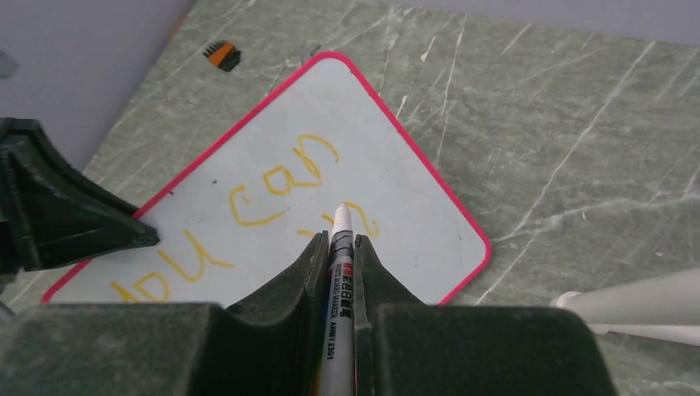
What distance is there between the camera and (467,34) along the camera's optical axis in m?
0.53

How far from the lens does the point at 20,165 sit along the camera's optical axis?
0.769 ft

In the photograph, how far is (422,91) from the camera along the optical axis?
20.20 inches

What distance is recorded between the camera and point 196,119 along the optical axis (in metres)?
0.61

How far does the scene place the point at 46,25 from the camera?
0.56 meters

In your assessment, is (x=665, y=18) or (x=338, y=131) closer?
(x=338, y=131)

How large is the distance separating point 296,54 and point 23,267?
1.549ft

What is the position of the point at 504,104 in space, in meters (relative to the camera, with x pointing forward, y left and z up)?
(0.473, -0.197, 0.122)

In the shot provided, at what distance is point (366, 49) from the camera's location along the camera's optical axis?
1.852 ft

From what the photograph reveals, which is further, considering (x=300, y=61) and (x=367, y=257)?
(x=300, y=61)

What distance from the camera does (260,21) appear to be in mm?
652

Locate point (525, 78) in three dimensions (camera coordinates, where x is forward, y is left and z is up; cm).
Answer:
(47.8, -22.7, 15.8)

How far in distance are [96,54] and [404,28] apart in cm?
54.2

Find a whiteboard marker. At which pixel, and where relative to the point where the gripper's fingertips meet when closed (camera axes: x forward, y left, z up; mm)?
(340, 285), offset (-39, -1, -9)

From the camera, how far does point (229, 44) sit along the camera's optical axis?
2.094ft

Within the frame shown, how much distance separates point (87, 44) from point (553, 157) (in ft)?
2.49

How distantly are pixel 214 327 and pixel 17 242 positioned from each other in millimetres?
306
